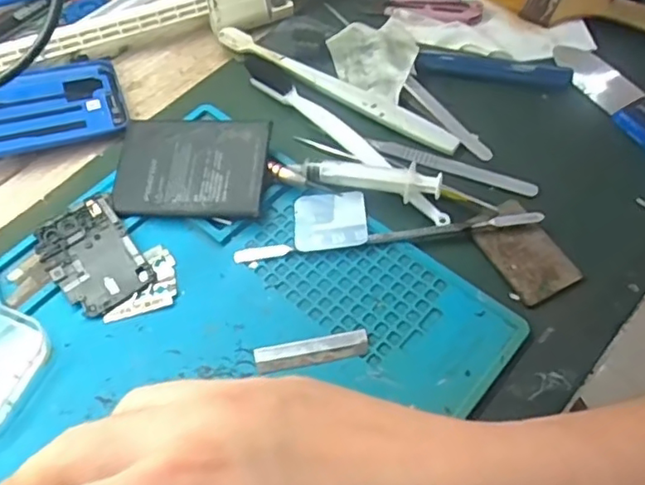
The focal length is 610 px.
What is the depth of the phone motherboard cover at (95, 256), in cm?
34.2
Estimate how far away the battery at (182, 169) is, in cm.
36.1
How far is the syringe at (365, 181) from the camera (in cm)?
35.5
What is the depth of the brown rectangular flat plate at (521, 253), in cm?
33.7
